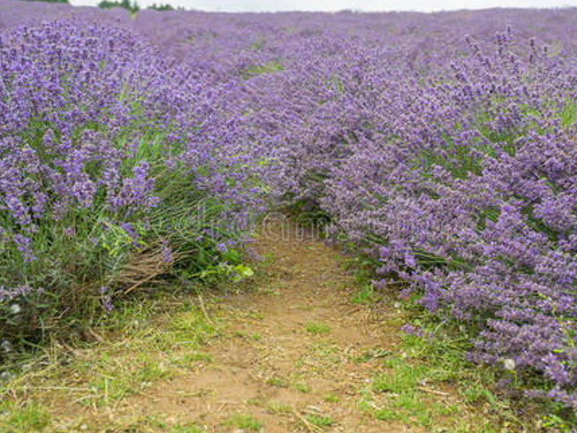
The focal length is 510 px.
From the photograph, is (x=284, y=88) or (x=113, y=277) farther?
(x=284, y=88)

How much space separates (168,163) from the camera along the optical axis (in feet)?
9.20

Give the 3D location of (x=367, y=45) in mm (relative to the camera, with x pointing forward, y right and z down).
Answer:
(7256, 1151, -2482)

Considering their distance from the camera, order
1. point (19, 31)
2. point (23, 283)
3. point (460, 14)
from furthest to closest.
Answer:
point (460, 14) → point (19, 31) → point (23, 283)

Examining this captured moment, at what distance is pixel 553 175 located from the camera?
97.7 inches

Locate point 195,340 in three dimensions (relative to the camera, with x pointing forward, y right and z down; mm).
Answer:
(2482, -437, 592)

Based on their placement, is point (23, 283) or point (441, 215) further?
point (441, 215)

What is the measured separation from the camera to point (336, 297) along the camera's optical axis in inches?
123

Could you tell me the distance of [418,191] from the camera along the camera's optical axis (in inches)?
126

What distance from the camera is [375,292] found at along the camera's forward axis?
3104 mm

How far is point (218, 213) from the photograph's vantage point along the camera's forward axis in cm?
311

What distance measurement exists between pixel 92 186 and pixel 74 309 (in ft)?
1.91

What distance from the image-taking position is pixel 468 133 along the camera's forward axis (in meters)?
3.00

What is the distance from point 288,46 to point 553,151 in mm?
6616

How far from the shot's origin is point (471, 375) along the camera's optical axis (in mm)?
2230

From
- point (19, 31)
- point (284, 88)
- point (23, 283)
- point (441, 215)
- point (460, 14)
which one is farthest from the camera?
point (460, 14)

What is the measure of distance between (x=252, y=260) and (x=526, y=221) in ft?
5.60

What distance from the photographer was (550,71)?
3590 millimetres

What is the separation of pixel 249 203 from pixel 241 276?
452mm

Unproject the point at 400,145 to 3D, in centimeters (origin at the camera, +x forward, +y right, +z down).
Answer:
(343, 77, -49)

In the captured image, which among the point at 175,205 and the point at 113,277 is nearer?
the point at 113,277

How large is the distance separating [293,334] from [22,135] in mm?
1732

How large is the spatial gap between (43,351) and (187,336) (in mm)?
603
